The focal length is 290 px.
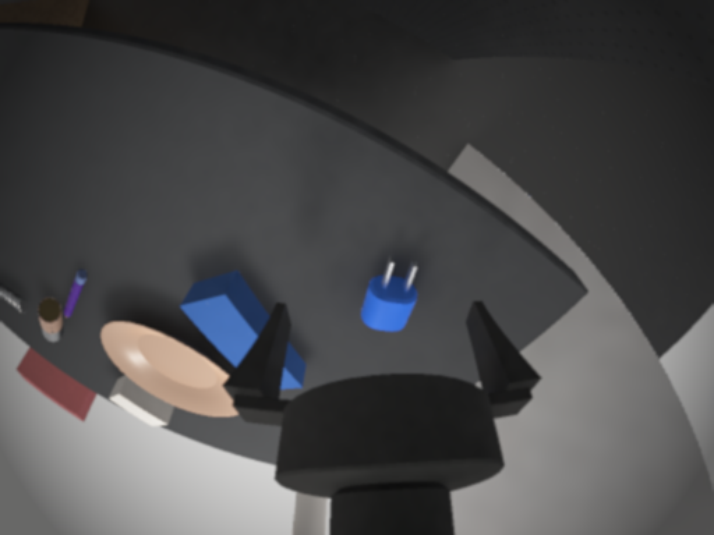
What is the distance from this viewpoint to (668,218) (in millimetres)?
1053

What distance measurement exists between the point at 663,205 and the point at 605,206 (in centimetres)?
56.1

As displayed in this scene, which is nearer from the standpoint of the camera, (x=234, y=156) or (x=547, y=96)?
(x=234, y=156)

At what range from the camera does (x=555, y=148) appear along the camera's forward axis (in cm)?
94.3

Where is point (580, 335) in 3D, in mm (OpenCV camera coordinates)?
(357, 108, 361)

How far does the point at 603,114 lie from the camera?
2.661 ft

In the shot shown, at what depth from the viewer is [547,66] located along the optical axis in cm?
74.3

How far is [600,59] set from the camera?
210 millimetres

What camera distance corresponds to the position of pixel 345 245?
0.530 feet

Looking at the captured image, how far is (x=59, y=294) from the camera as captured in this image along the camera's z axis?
0.20 meters

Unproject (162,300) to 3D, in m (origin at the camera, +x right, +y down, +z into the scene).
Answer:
(-0.154, 0.026, 0.195)

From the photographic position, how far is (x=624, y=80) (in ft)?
2.25

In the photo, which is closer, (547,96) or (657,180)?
(547,96)

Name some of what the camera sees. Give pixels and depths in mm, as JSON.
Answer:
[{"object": "block", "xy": [234, 321], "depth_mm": 170}, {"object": "pen", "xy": [74, 293], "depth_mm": 184}, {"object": "plate", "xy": [168, 368], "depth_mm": 256}, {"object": "battery", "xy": [50, 318], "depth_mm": 195}, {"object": "charger", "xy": [389, 300], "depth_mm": 156}]

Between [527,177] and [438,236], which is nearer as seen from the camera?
[438,236]

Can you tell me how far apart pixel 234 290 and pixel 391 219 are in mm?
101

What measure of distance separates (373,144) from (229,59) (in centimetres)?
105.8

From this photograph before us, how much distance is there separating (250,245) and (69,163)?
15.3 centimetres
